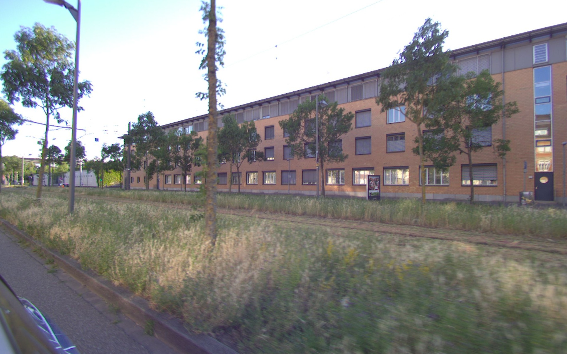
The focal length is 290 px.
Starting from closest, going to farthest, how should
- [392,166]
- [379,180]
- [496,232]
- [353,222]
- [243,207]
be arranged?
[496,232] < [353,222] < [243,207] < [379,180] < [392,166]

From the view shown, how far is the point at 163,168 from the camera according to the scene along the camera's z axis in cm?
5525

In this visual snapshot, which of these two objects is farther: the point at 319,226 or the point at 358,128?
the point at 358,128

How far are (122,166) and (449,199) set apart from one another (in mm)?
64754

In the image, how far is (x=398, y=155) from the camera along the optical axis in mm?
31616

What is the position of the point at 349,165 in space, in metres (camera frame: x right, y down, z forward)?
(8.44, -1.25, 35.42)

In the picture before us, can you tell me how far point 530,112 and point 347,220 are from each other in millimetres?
23002

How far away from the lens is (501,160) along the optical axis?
25.8 meters

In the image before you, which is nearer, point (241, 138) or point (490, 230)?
point (490, 230)

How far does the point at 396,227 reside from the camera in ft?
35.4

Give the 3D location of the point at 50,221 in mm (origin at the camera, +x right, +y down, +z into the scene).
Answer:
(-6063, 1187, 7800)

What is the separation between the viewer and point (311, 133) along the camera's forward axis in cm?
2735

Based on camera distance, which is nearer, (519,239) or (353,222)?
(519,239)

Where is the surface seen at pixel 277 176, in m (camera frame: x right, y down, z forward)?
(-0.26, 0.13, 42.93)

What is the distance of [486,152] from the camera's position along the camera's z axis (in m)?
26.5

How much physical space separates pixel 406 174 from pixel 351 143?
7.19 m

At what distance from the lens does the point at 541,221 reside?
9092mm

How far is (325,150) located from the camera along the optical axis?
26.8m

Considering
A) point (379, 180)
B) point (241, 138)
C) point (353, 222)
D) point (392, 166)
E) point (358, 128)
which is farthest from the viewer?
point (358, 128)

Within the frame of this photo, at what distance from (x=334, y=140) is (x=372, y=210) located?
65.6 feet

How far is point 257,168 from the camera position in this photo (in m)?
45.8

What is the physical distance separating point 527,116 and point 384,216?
22037mm

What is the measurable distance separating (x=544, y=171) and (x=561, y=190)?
548 centimetres
